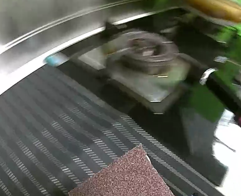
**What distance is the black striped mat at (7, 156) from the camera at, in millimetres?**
245

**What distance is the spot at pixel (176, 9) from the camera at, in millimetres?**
744

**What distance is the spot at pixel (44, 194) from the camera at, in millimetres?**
213

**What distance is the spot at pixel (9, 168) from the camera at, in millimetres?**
232

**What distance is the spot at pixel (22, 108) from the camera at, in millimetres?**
309

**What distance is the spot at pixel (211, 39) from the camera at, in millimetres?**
578

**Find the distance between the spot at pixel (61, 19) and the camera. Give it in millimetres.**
417

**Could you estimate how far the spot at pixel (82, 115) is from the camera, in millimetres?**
307

